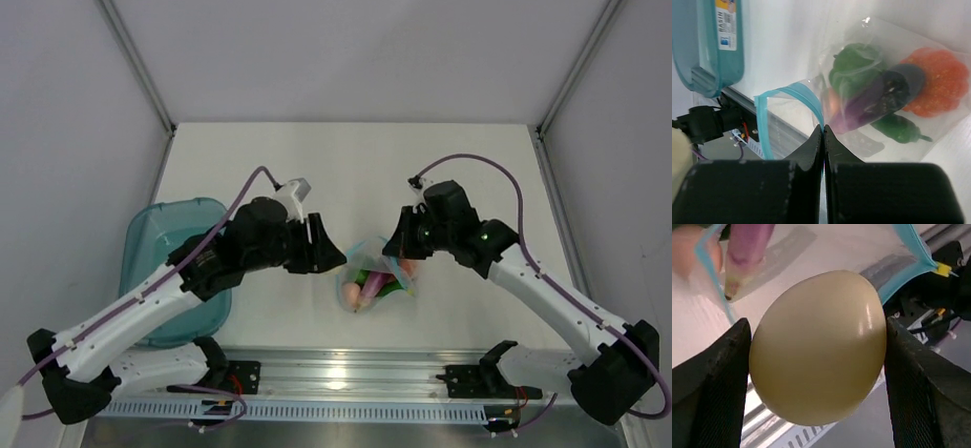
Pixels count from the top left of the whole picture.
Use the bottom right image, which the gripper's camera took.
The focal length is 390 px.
Tell me the width of the cream egg at (819,346) in the real world. I need it in centimeters.
Answer: 4.8 cm
